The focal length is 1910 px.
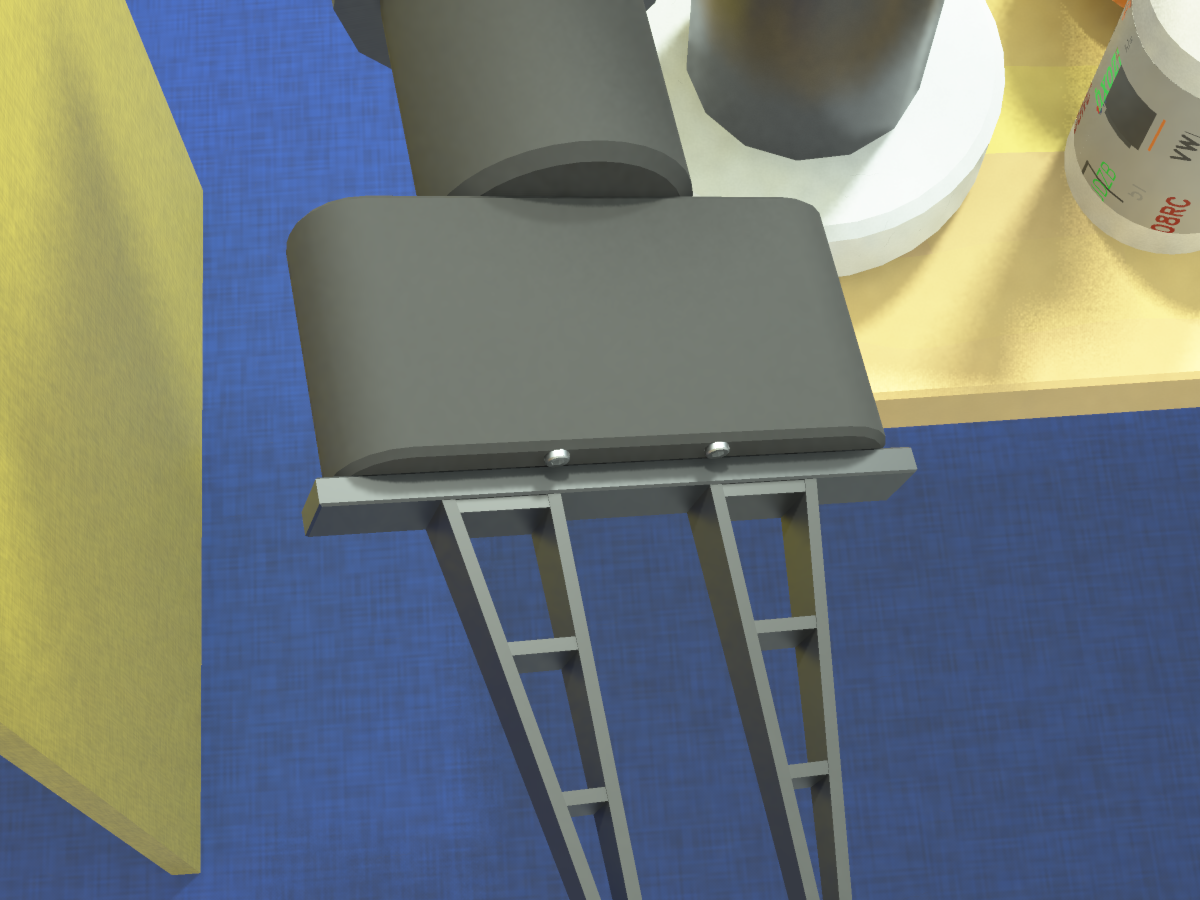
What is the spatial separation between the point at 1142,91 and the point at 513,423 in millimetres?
298

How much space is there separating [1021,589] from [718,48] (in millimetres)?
911

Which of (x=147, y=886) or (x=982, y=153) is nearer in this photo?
(x=982, y=153)

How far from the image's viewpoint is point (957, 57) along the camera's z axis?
24.90 inches

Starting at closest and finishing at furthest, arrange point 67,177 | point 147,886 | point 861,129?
point 861,129
point 67,177
point 147,886

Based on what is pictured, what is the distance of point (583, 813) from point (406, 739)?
1052mm

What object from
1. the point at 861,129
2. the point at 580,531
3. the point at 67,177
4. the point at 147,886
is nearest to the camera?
the point at 861,129

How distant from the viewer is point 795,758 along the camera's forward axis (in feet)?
4.53

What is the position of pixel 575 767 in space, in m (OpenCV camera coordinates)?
(-0.018, 0.228, 1.377)

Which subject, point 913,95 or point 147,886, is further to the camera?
point 147,886

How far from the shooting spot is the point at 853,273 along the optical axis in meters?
0.64

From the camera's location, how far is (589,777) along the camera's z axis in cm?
35.6

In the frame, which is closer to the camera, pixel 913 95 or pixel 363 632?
pixel 913 95

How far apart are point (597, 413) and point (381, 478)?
0.04 metres

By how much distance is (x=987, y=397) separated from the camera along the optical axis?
633 millimetres

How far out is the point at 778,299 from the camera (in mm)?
399

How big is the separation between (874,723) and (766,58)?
0.89m

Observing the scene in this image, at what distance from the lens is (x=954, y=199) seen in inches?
24.86

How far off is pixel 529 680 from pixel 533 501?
1.04 metres

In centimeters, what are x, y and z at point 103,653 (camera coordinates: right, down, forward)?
(-28.9, 11.9, 111.5)

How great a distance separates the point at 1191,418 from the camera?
1472mm

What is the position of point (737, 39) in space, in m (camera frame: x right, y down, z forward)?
(0.041, -0.123, 0.573)

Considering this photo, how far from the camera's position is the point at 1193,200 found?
0.61m
